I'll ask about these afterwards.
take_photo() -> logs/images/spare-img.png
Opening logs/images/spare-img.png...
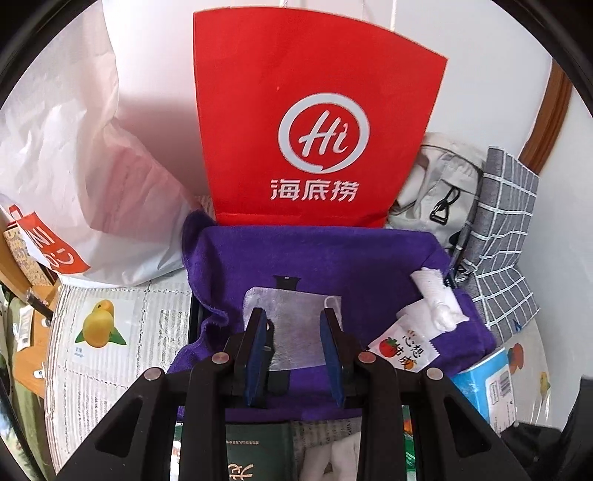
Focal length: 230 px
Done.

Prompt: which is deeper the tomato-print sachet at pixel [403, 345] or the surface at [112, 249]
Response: The tomato-print sachet at pixel [403, 345].

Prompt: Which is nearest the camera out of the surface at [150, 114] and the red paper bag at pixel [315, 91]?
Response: The red paper bag at pixel [315, 91].

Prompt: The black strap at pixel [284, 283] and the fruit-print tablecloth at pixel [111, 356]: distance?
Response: 9.2 in.

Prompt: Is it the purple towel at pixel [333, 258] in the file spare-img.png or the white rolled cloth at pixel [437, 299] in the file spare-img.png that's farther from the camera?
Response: The purple towel.

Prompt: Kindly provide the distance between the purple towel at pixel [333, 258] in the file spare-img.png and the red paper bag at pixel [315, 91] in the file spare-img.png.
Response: 7.9 in.

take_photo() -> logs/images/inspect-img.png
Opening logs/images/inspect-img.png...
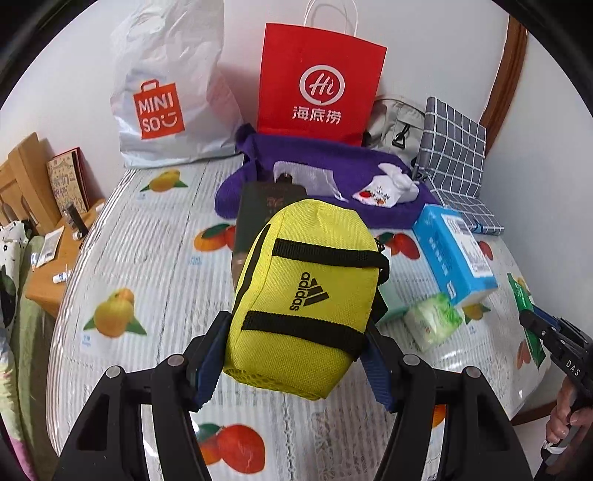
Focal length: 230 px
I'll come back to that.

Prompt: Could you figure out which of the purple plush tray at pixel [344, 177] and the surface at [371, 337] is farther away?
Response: The purple plush tray at pixel [344, 177].

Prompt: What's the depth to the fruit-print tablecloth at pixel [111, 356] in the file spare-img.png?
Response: 7.2 in.

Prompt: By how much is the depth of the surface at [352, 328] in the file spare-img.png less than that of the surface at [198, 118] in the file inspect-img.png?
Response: 1.9 in.

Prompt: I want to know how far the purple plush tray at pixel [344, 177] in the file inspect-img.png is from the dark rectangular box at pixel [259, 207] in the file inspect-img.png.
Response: 9.3 in.

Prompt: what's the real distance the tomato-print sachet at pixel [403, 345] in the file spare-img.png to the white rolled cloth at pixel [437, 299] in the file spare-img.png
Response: 2.6 in.

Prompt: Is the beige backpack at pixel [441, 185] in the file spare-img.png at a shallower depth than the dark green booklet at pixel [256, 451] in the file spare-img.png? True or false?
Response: False.

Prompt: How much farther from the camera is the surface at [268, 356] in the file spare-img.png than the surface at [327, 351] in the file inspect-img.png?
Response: 4.9 in.

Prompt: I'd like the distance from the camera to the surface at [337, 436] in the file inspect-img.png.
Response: 6.4 in.

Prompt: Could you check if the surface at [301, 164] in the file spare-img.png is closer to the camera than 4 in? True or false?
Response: False.

